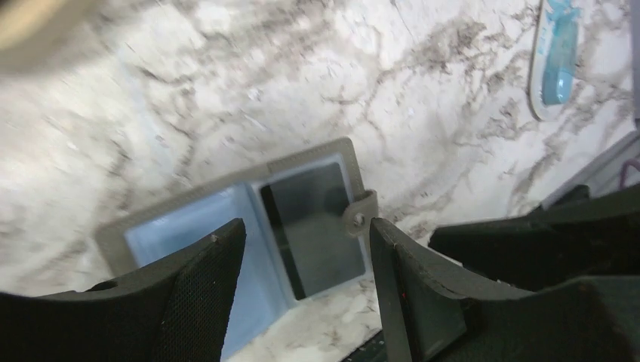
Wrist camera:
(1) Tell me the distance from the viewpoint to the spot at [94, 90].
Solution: 164 mm.
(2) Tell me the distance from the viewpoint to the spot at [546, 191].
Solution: 382 mm.
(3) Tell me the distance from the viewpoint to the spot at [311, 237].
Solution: 217 mm.
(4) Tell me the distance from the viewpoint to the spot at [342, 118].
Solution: 236 mm.
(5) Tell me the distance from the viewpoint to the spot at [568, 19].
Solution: 346 mm.
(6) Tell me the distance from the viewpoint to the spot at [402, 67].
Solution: 257 mm.
